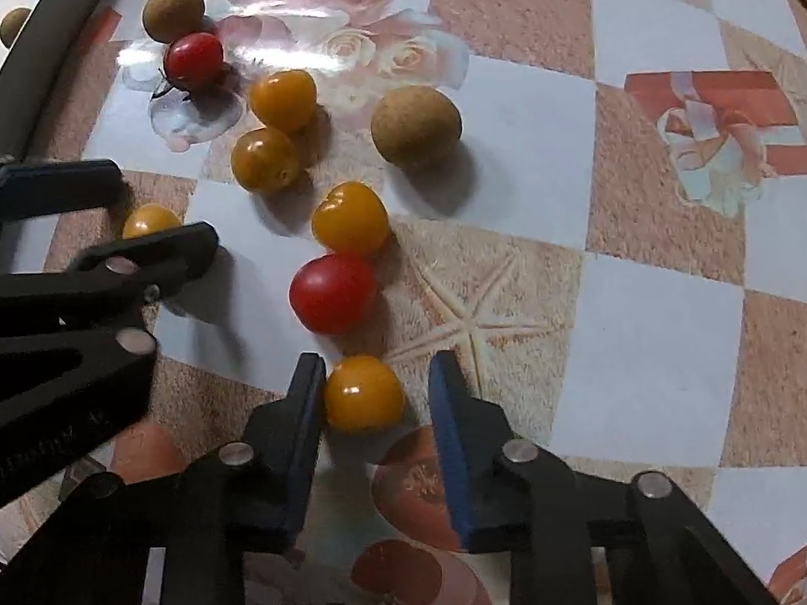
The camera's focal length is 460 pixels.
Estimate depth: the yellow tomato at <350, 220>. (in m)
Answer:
0.124 m
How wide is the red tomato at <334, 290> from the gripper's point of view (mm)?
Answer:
23 mm
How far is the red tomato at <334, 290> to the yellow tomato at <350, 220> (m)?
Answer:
0.020 m
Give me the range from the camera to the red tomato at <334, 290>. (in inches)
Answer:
4.6 in
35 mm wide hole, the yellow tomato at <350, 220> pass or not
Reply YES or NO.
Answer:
YES
